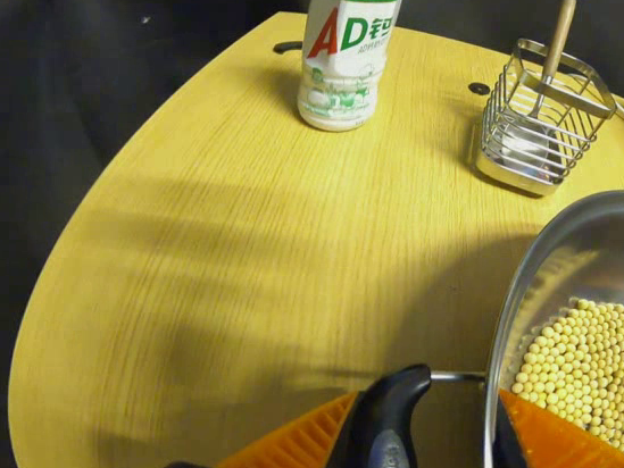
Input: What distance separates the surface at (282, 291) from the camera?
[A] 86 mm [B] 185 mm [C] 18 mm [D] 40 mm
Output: B
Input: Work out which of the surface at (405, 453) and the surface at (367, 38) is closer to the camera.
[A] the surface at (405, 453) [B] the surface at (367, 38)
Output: A
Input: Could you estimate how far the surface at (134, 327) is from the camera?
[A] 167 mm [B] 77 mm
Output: A
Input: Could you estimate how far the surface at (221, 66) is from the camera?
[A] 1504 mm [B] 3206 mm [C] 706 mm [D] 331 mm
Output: D
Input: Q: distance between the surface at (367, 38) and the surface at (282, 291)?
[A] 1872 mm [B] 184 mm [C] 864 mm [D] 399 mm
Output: B
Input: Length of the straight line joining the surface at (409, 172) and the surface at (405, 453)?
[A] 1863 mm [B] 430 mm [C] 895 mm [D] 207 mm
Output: D
